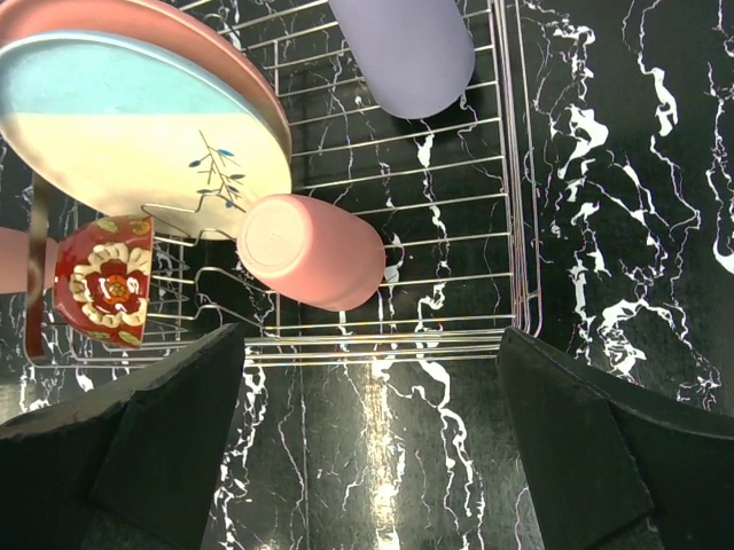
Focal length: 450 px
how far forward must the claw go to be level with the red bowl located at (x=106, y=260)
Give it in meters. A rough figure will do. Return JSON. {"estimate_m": 0.14}
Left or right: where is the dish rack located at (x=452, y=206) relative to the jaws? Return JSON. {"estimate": "right"}
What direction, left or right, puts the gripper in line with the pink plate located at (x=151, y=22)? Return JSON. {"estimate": "left"}
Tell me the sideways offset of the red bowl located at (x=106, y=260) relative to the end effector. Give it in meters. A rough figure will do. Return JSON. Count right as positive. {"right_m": -0.19}
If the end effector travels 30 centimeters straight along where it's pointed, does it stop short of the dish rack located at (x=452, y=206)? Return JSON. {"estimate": false}
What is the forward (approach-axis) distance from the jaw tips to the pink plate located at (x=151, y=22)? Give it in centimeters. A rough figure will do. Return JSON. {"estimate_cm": 20}
